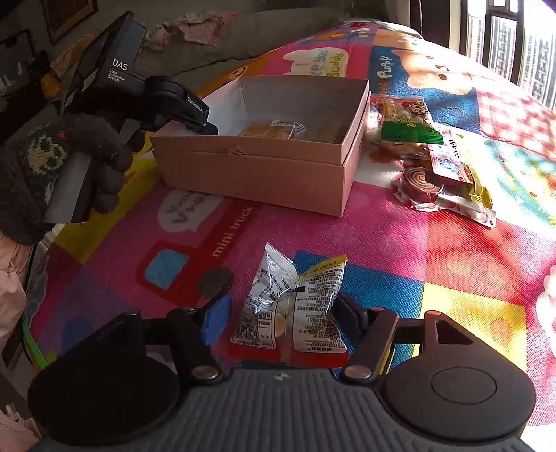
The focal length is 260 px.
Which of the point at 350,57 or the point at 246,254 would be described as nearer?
the point at 246,254

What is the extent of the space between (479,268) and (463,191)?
82 millimetres

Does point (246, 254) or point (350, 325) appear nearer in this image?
point (350, 325)

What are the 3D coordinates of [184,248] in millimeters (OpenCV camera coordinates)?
(-85, 12, 217)

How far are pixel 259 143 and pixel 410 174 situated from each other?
0.146 meters

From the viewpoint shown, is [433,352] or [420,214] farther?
[420,214]

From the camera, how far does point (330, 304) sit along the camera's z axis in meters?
0.120

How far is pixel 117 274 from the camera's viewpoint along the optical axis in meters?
0.204

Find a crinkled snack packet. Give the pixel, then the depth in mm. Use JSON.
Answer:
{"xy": [295, 306], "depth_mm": 124}

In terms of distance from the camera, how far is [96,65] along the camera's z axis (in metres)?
0.135

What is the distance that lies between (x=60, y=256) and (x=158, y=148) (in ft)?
0.593

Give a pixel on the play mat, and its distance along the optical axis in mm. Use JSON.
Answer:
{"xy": [400, 243], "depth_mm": 194}

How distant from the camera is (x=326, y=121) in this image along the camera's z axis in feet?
1.081

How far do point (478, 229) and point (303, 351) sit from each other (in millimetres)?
194

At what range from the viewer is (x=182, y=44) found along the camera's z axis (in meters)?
1.130

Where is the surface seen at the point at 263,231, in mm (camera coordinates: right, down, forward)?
(-15, -4, 220)

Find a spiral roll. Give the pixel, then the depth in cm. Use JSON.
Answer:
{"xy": [422, 183], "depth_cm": 21.6}

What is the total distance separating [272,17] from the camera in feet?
3.366

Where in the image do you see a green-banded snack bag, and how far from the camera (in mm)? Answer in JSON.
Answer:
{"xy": [405, 122], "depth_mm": 233}

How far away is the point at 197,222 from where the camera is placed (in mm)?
238

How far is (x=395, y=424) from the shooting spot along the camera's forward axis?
0.038 m
